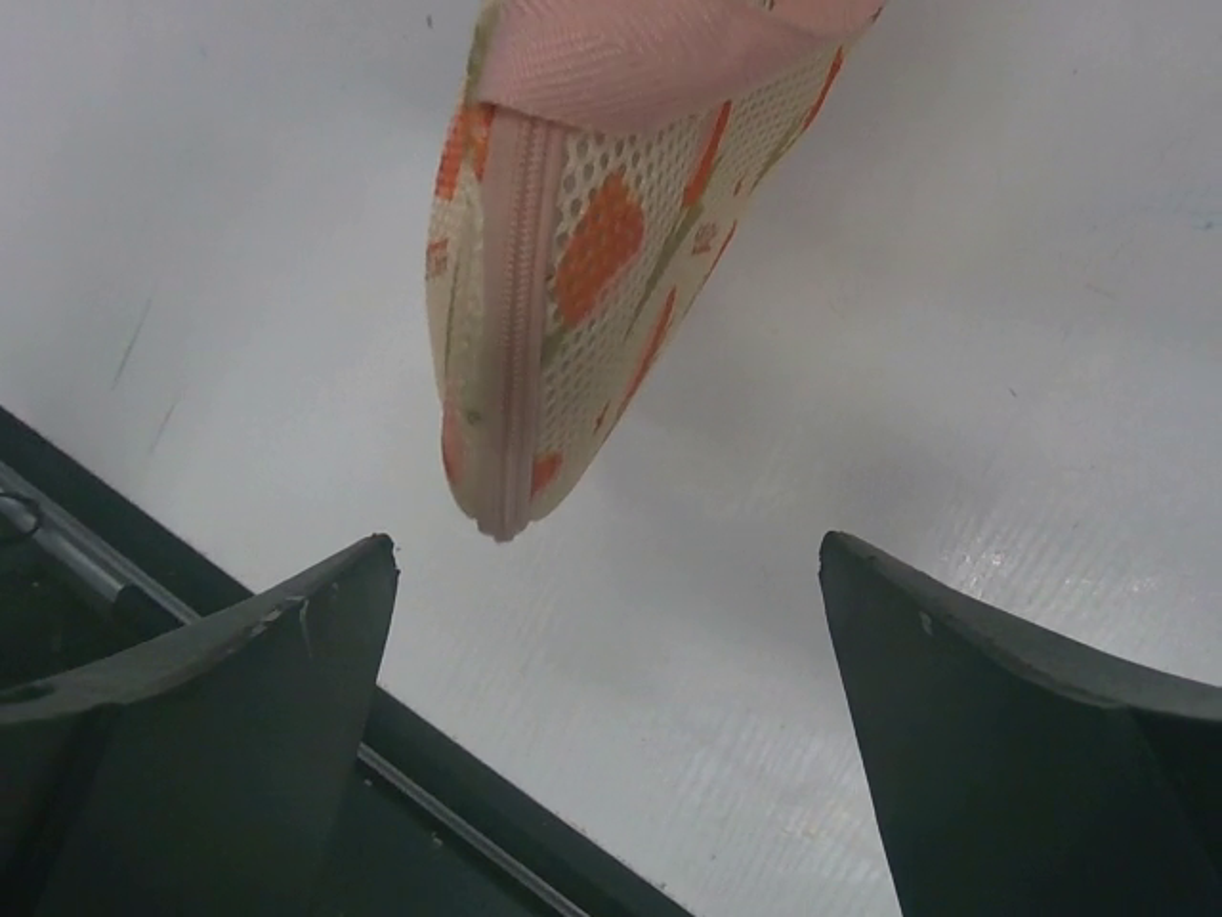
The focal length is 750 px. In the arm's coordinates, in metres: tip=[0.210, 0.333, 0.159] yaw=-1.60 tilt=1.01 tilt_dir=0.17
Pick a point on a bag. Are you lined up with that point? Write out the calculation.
Bag: at (617, 128)
Going straight down, the gripper lands at: (728, 548)
Offset right in the image ≈ 0.020 m, after correcting for the viewing angle (in raw pixels, the point is left of the landing spot)
Offset up in the image ≈ 0.058 m
Image right, in the arm's axes = (cos(yaw), sin(yaw)) = (cos(-1.60), sin(-1.60)) = (-0.029, -1.000)
Image up, in the arm's axes = (-sin(yaw), cos(yaw)) = (1.000, -0.029)
Move = offset right * image right + offset up * image up = 0.020 * (-0.029, -1.000) + 0.058 * (1.000, -0.029) = (0.057, -0.022) m
New position = tip + move = (0.210, 0.333) + (0.057, -0.022) = (0.267, 0.311) m
Length of the move = sqrt(0.057^2 + (-0.022)^2) = 0.061 m
Lined up (within 0.02 m)? 0.061 >= 0.02, so no
